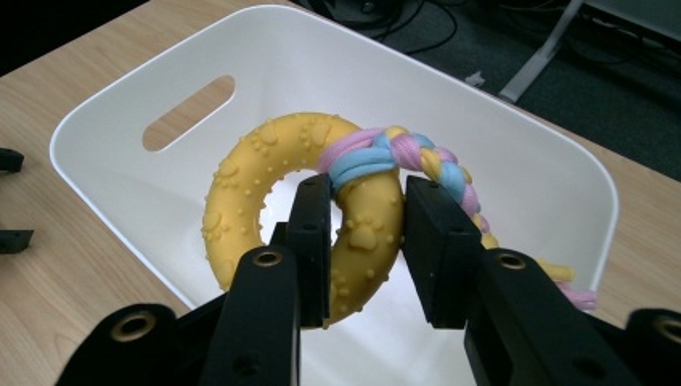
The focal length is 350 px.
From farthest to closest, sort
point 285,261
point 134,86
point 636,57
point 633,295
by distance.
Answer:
point 636,57 → point 633,295 → point 134,86 → point 285,261

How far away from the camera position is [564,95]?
53.92 inches

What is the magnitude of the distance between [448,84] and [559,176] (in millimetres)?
82

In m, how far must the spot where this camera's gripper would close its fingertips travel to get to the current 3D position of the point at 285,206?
0.221

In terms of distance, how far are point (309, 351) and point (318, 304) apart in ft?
0.684

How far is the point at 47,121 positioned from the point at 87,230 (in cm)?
15.8

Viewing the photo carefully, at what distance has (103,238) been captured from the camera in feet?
1.005

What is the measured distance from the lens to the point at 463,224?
7.7cm

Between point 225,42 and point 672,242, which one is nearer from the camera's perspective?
point 225,42

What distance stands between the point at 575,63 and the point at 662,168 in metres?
0.553

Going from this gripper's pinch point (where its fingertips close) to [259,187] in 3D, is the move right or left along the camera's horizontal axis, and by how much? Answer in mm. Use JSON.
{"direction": "left", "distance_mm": 35}

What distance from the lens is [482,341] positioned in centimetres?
7.2

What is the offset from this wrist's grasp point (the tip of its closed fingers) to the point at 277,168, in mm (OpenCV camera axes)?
(-30, -15, 3)

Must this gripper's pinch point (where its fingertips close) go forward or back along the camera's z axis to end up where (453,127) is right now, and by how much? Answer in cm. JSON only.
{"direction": "forward", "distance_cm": 11.6}

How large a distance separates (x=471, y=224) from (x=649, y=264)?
13.59 inches

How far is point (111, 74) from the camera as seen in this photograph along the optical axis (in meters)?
0.418

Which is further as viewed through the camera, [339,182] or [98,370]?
[339,182]

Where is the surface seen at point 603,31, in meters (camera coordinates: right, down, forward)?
(1.216, -0.745, 1.601)

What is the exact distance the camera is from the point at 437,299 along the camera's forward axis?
0.258 feet

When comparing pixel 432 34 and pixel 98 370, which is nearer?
pixel 98 370

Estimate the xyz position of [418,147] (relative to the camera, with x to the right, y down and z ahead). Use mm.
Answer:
(22, -13, 99)

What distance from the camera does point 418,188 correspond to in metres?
0.095

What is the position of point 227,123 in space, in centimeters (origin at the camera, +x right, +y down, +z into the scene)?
(-9.2, -5.7, 28.5)

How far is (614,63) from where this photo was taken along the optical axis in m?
1.486

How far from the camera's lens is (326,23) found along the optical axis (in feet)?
0.782

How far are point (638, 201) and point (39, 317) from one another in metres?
0.545

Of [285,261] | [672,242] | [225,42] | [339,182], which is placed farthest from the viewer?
[672,242]
